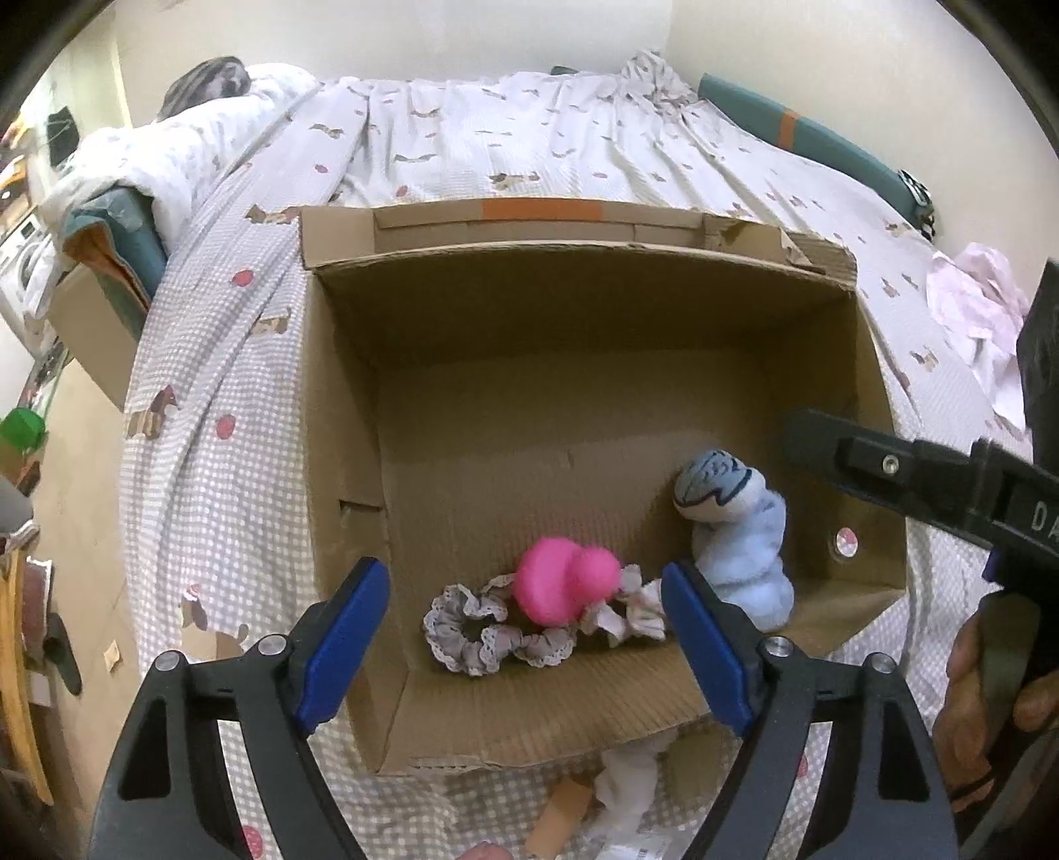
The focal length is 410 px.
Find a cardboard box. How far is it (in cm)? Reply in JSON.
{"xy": [516, 371], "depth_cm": 24.5}
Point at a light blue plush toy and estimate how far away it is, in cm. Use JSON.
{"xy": [740, 520], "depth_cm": 19.5}
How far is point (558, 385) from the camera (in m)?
0.248
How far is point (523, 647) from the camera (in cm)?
20.6
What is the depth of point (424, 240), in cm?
30.1
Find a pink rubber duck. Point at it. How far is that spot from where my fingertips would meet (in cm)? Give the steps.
Where the fingertips would meet: pixel (525, 556), depth ≈ 13.1 cm
Pink rubber duck: pixel (560, 577), depth ≈ 20.0 cm
Ahead = object depth - fingertip depth = 20.0 - 13.1 = 6.9 cm
Right of the fingertips ≈ 1.8 cm
Down from the fingertips ≈ 3.0 cm
Total distance = √(ahead² + right² + down²) = √(6.9² + 1.8² + 3.0²) = 7.7 cm
